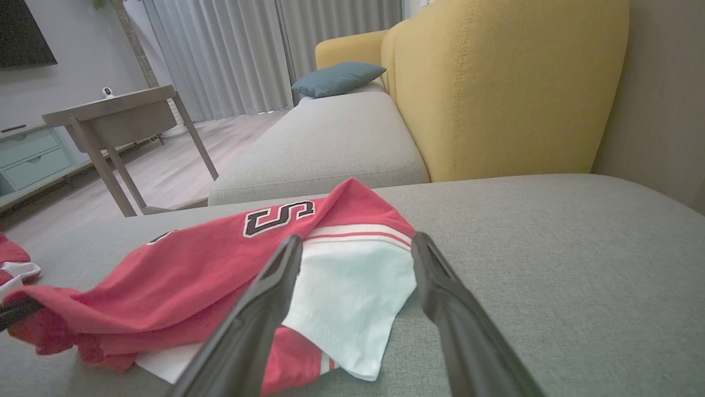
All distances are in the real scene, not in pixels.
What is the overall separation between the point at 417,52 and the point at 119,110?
3.227 feet

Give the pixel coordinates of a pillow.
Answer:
[337, 79]

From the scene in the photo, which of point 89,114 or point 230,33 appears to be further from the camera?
point 230,33

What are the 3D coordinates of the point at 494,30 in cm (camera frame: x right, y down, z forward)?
(22.4, -30.2, 41.9)

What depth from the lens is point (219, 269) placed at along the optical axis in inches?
8.75

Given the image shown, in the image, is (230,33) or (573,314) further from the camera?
(230,33)

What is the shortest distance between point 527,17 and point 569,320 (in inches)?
17.68

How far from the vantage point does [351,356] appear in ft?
0.635

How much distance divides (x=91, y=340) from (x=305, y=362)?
17.8 centimetres

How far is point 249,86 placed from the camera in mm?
3531

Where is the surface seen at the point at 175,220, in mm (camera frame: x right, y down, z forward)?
(-308, 0, 467)

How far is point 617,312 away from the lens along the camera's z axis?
0.206m

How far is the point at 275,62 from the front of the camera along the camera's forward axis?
11.049 feet

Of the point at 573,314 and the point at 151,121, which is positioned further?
the point at 151,121

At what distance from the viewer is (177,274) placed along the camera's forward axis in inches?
8.51

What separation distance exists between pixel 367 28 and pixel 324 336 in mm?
3783

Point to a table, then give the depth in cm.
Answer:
(109,112), 87.8 cm

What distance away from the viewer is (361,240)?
235 millimetres

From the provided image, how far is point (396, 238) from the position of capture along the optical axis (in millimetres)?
236
